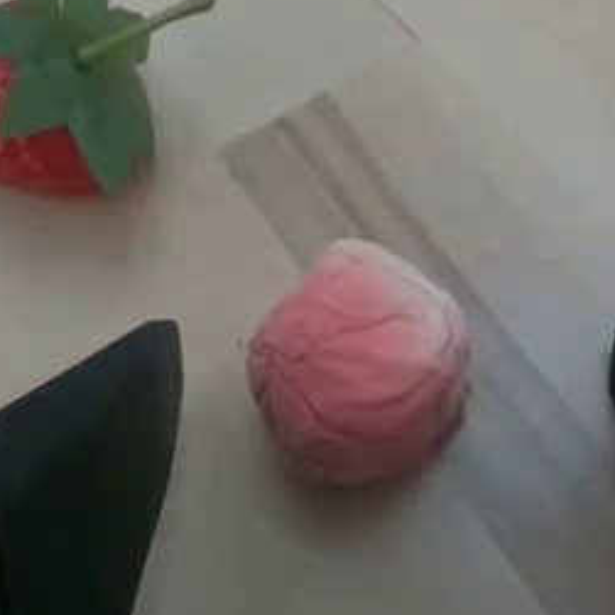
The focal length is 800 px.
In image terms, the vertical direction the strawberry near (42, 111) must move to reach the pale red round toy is down.
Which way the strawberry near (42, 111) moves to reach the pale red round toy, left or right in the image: right.
